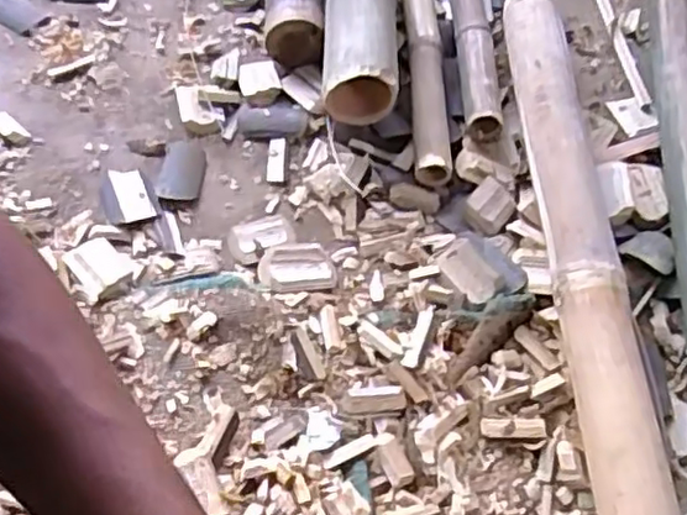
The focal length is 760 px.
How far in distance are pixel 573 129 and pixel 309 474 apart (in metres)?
0.39

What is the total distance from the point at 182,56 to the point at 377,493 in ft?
1.61

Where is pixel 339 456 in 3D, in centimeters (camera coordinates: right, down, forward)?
(-0.5, 15.3, 57.8)

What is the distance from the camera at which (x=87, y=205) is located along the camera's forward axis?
0.68 metres

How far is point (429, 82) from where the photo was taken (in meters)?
0.77

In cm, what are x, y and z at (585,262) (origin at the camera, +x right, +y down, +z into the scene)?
(19.2, 0.6, 64.1)

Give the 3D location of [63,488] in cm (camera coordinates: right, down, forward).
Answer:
(-10.8, 8.9, 28.1)

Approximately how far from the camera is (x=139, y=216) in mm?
674

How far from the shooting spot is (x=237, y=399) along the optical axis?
59.7 centimetres

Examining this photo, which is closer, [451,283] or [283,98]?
[451,283]

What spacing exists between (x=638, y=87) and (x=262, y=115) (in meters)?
0.40

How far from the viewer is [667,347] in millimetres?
673

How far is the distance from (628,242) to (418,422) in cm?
27.0

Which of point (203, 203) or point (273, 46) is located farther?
point (273, 46)

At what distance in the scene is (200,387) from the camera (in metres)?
0.60

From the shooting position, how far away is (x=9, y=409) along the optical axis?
0.28 metres

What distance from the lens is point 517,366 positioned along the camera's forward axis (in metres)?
0.64

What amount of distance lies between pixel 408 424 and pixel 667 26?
1.722 feet

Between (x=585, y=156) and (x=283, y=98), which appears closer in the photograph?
(x=585, y=156)

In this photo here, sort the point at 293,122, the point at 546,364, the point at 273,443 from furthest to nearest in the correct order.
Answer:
the point at 293,122 → the point at 546,364 → the point at 273,443

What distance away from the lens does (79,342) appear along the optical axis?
305 millimetres

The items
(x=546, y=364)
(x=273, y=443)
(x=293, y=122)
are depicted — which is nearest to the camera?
(x=273, y=443)

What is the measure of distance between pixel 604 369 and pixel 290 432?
0.794 feet
